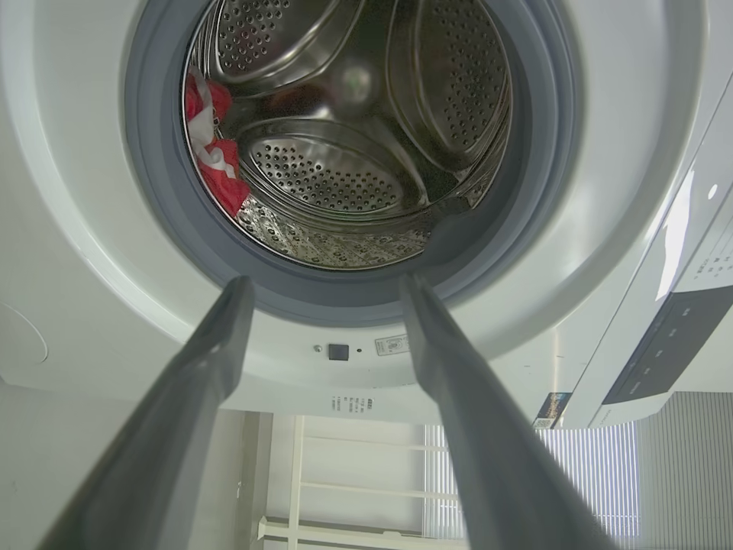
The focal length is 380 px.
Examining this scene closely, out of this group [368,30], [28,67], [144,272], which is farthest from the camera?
[368,30]

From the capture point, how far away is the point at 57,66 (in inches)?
9.87

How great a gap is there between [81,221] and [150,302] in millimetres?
102

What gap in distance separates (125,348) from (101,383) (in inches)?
3.53

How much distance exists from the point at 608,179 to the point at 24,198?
480mm

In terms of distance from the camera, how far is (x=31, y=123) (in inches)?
10.40

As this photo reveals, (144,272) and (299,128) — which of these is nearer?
(144,272)

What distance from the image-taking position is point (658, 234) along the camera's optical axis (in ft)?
1.014

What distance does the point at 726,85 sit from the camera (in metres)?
0.247

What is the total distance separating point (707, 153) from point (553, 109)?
0.114 m

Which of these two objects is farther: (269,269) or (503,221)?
(269,269)

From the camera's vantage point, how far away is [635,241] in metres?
0.309

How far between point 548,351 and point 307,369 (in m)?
0.250

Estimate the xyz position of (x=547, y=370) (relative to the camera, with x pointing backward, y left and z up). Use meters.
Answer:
(-0.397, -0.181, -0.097)

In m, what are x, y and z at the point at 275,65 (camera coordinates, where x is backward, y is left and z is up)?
(-0.598, 0.152, 0.348)

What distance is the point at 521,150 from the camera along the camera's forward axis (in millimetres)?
290

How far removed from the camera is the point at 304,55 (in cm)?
58.6

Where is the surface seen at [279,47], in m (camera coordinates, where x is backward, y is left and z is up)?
(-0.586, 0.142, 0.370)

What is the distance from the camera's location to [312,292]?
1.293 feet

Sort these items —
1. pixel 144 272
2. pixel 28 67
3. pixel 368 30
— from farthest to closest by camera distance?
pixel 368 30 → pixel 144 272 → pixel 28 67

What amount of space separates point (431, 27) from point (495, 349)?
475 mm

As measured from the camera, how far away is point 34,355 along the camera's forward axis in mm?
413

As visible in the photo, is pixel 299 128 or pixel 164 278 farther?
pixel 299 128
